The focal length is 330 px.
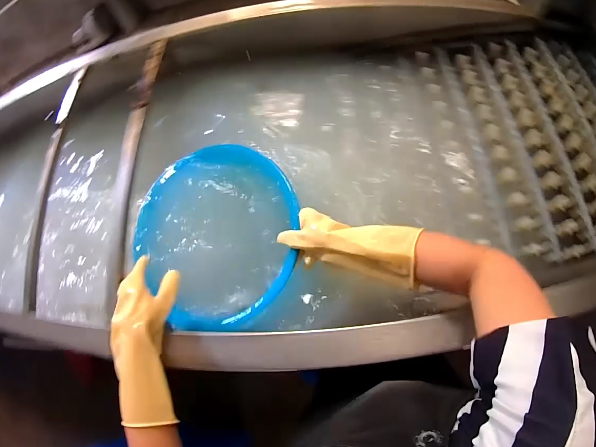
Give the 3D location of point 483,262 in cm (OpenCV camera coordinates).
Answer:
(21.0, 4.7, 32.8)

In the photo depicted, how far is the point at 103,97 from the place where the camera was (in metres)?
0.749

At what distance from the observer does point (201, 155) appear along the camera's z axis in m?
0.667

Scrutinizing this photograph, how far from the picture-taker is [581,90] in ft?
1.817

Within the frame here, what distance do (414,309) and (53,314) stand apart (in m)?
0.824

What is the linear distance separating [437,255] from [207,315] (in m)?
0.419

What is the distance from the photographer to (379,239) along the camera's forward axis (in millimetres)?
428

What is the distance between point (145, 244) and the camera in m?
0.647

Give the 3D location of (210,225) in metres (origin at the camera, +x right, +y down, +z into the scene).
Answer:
(-0.172, 0.005, 0.629)

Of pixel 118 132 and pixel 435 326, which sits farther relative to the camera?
pixel 118 132

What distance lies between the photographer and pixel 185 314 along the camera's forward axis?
59.3cm

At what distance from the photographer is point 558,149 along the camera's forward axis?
545 mm

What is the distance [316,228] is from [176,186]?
1.105 ft

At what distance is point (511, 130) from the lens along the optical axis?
59.2 cm

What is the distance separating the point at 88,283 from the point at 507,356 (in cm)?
80.8

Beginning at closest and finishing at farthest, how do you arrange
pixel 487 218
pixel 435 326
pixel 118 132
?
pixel 435 326, pixel 487 218, pixel 118 132

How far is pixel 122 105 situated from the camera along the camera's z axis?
0.752 metres

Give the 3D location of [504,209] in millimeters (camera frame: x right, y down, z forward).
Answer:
(407, -21, 555)

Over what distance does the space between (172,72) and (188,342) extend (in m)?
0.726

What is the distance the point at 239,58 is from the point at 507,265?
766mm

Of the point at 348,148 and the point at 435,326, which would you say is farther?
the point at 348,148

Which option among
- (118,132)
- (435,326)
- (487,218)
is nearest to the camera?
(435,326)
